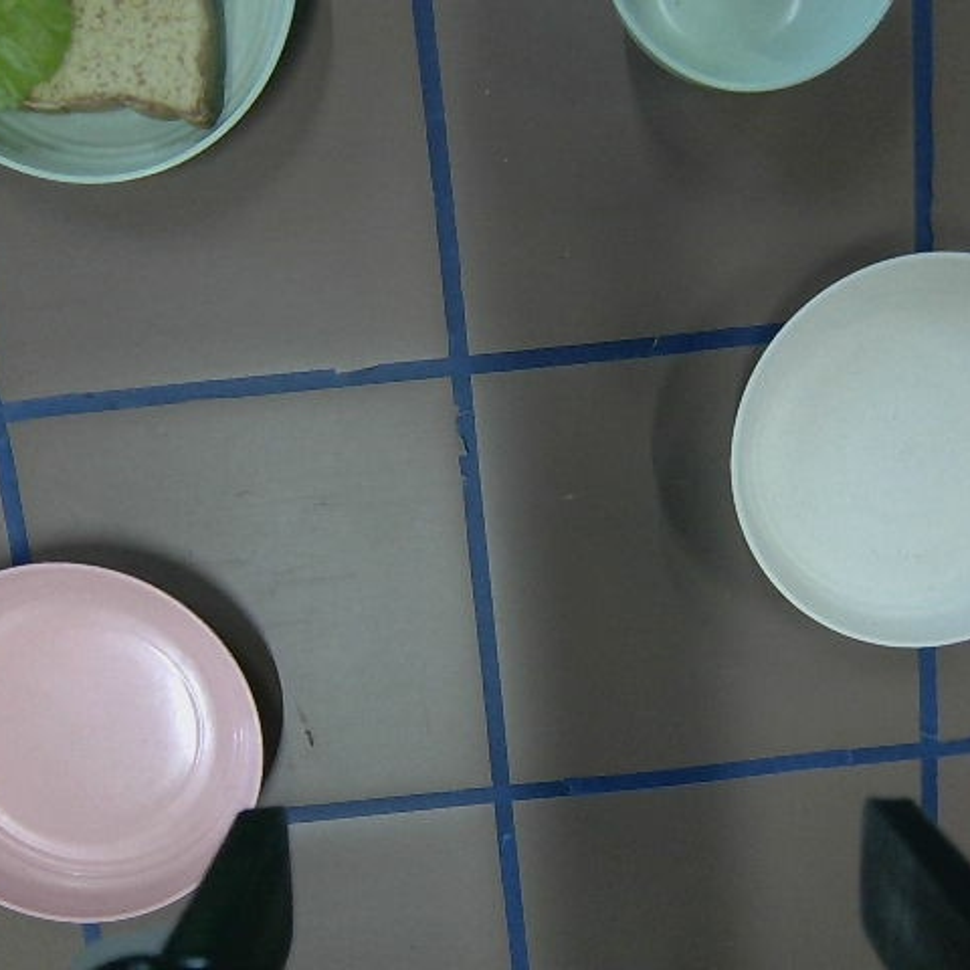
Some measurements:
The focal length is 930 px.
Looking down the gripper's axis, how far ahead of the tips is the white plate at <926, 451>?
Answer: About 34 centimetres
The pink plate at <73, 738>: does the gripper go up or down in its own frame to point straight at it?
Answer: Down
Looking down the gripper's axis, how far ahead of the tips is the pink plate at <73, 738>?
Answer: About 35 centimetres
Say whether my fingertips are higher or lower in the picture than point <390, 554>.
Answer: Lower
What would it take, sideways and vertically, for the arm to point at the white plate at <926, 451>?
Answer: Right: 21 centimetres and up: 4 centimetres
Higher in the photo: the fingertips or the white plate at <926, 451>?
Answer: The white plate at <926, 451>
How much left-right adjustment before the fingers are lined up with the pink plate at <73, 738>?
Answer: Left: 25 centimetres
